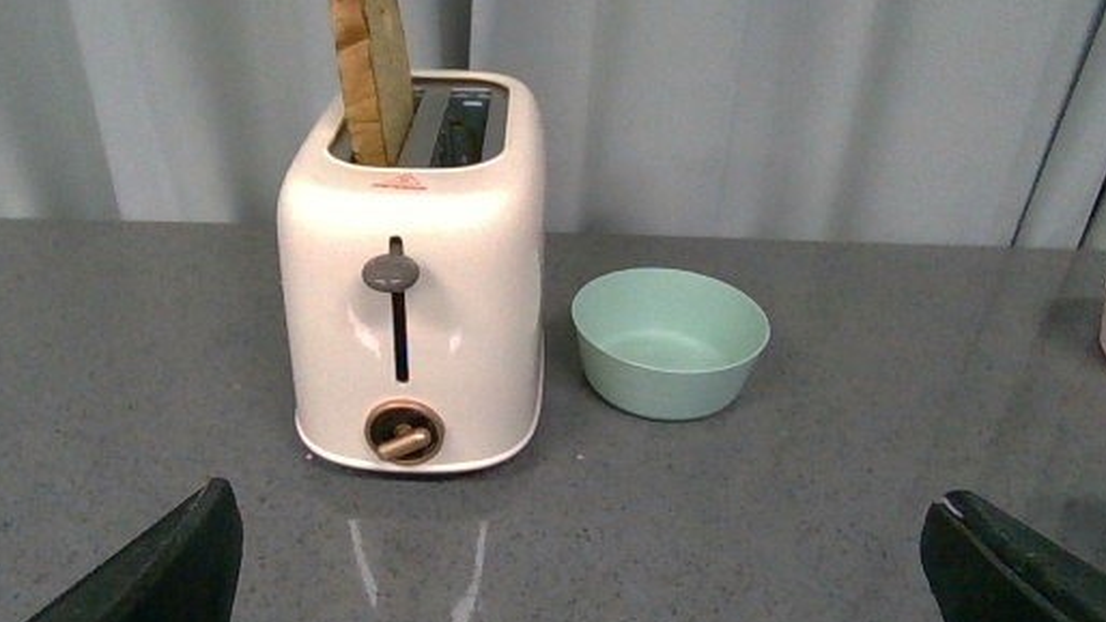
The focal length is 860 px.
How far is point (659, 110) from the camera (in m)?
0.675
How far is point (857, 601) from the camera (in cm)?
39.7
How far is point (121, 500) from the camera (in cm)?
44.5
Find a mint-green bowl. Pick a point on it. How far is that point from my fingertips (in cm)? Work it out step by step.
Where the fingertips would meet: at (573, 516), depth ~ 10.2 cm
Mint-green bowl: at (674, 338), depth ~ 57.9 cm
Forward = object depth - fingertip depth = 57.9 - 10.2 = 47.7 cm
Right of the fingertips ~ 10.9 cm
Down from the fingertips ~ -1.9 cm
Total distance = sqrt(forward**2 + right**2 + down**2) = sqrt(47.7**2 + 10.9**2 + (-1.9)**2) = 49.0 cm
